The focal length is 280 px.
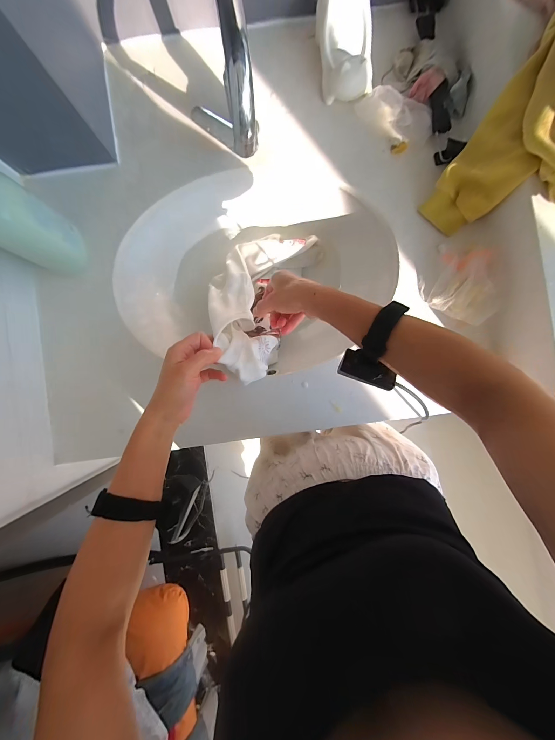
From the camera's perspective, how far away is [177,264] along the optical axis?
57.4 centimetres

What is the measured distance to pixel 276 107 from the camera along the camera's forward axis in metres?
0.473

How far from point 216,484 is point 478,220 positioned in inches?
49.92

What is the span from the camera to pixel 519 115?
0.374 metres

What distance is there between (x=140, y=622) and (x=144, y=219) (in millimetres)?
1183

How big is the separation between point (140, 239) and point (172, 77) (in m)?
0.282

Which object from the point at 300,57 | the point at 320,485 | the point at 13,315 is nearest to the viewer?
the point at 320,485

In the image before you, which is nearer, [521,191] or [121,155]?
[521,191]

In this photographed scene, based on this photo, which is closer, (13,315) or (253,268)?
(13,315)

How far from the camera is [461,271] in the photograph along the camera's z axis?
445mm

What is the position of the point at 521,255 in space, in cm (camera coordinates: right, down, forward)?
(34.8, -16.4, 39.8)

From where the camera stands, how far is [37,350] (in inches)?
18.02

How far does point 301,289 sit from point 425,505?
305 millimetres

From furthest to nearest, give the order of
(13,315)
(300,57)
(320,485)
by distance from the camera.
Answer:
(300,57), (13,315), (320,485)

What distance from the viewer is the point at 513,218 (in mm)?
400

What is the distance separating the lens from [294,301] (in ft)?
1.168

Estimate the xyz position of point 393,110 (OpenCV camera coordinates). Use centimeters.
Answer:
(19.0, -42.6, 45.8)

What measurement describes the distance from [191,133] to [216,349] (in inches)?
16.11

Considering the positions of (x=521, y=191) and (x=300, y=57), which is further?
(x=300, y=57)

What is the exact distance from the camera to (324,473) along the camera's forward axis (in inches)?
14.84

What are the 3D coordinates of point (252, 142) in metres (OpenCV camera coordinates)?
(-0.026, -0.237, 0.291)

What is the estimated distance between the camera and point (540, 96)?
34.3 centimetres

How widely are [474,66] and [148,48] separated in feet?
1.783
